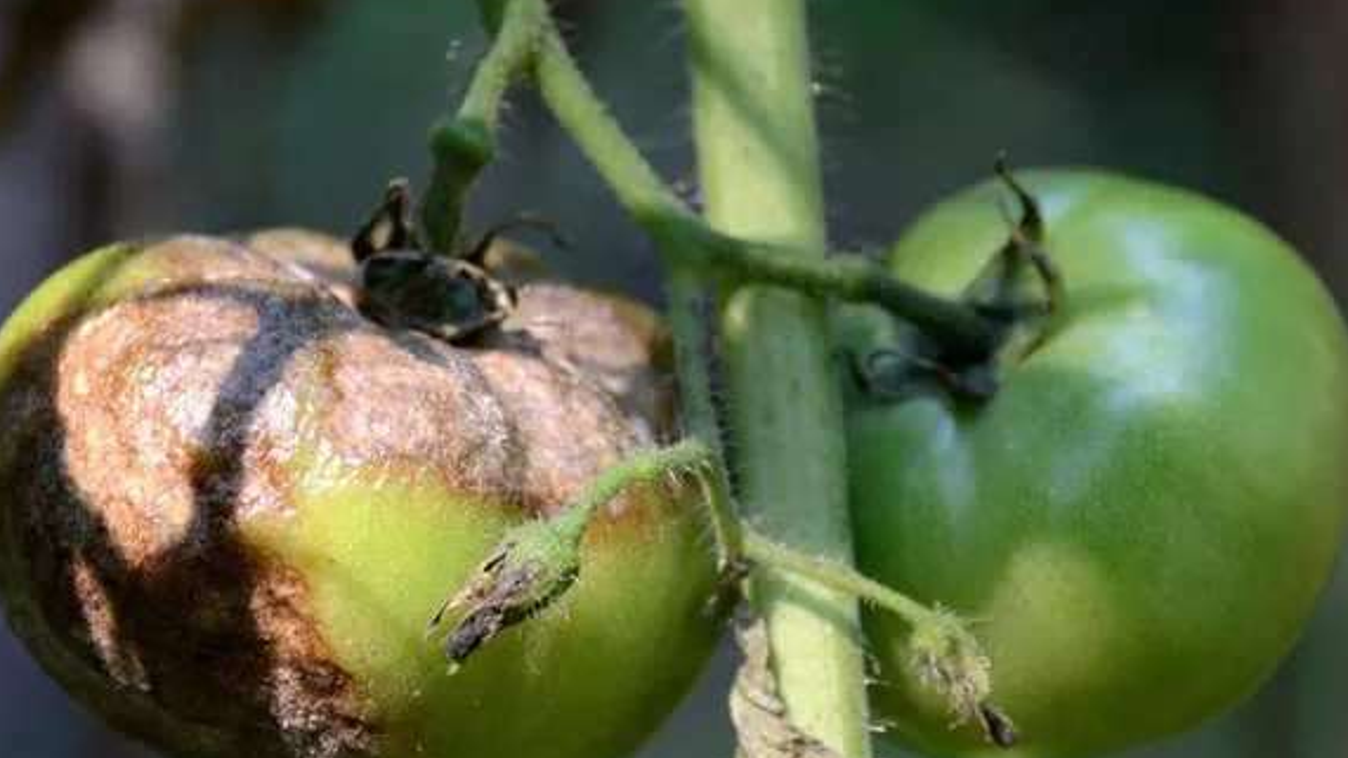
What's the distance to the tomato stem located at column 478, row 121 from the camera position?
Answer:
About 22.8 cm
how far away is the tomato stem located at column 478, row 121 from the tomato calyx located at column 992, row 301
Answer:
About 5.9 cm
Estimate the distance between the camera and the green tomato located at column 326, row 530.
Answer:
About 21.5 cm
